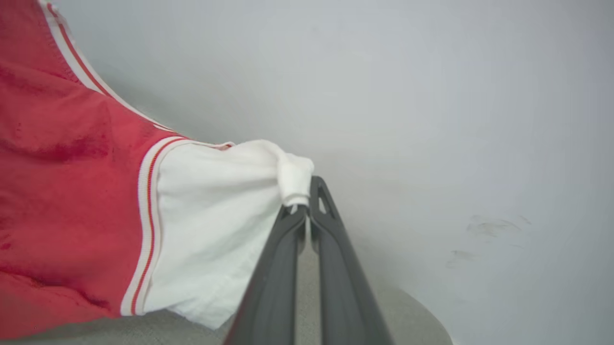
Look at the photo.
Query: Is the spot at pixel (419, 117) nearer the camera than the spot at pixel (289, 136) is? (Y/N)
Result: Y
